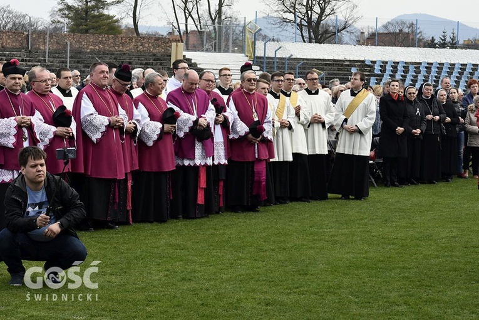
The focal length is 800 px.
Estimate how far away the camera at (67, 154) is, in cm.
677.0
